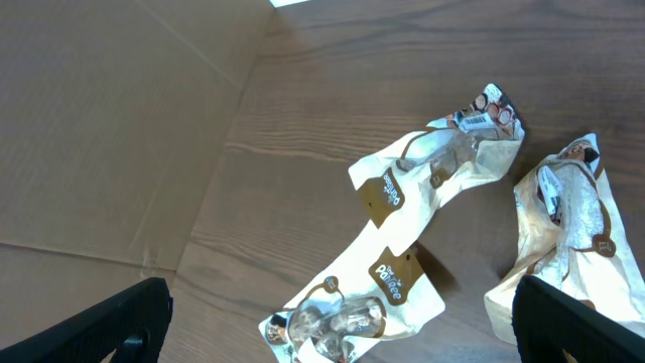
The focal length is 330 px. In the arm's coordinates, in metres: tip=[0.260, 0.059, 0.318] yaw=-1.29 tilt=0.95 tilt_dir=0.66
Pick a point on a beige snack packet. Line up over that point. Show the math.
Beige snack packet: pixel (450, 156)
Spot straight below the gripper: (458, 313)
Error right in the image ≈ 0.020 m (measured in the arm's xy plane; from this camera angle, the point appears left of the landing spot)
Error up in the image ≈ 0.177 m
Image right, in the arm's axes = (cos(yaw), sin(yaw)) = (cos(-1.29), sin(-1.29)) = (0.277, -0.961)
Image up, in the arm's axes = (-sin(yaw), cos(yaw)) = (0.961, 0.277)
Move = error right × image right + error up × image up = 0.020 × (0.277, -0.961) + 0.177 × (0.961, 0.277) = (0.176, 0.030) m
Goal = tip + move = (0.260, 0.059) + (0.176, 0.030) = (0.436, 0.089) m
Length of the move = √(0.176² + 0.030²) = 0.179 m
Lined up before the move (within 0.02 m)? 0.179 ≥ 0.02, so no
